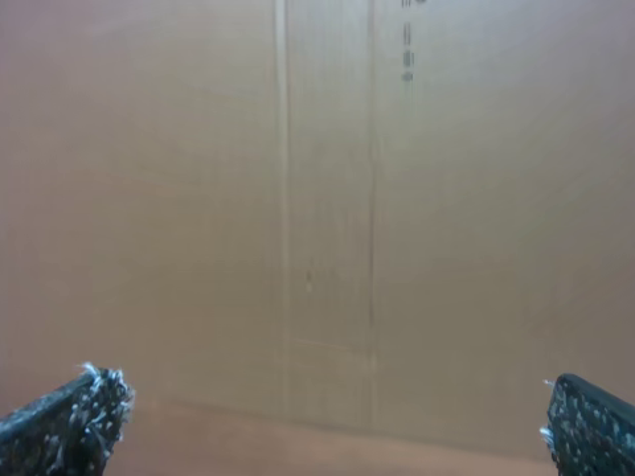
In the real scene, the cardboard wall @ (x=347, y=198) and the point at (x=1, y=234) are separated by 74.4 centimetres, point to point.
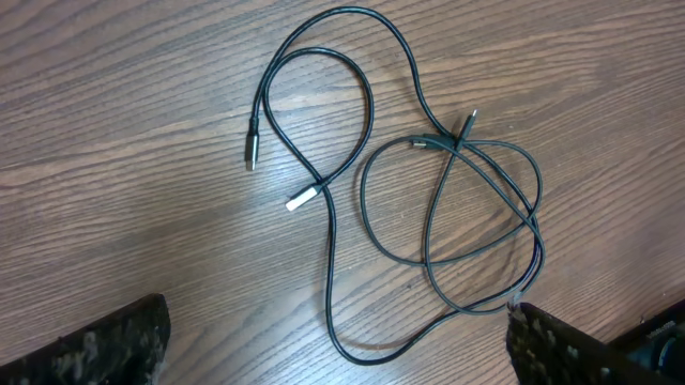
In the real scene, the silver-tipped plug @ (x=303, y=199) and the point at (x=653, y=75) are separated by 44.7 centimetres, point to point.
